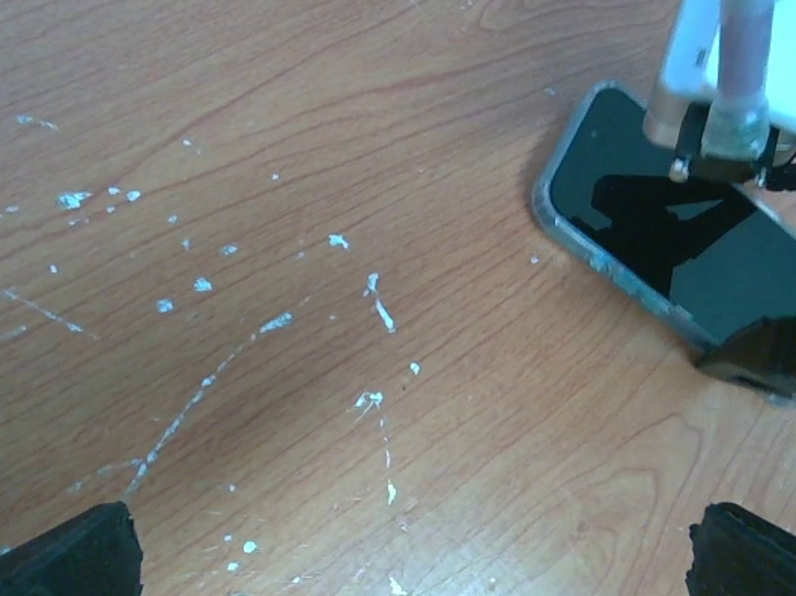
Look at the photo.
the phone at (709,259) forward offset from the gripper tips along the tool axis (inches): 6
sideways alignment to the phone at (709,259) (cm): right: 12
